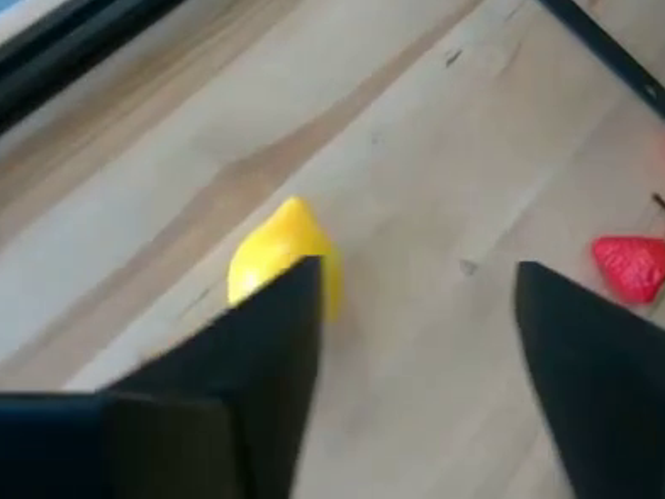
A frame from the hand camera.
- Am I, at my fingertips, closer than 70 mm to the yellow lemon at (273, 248)?
= Nope
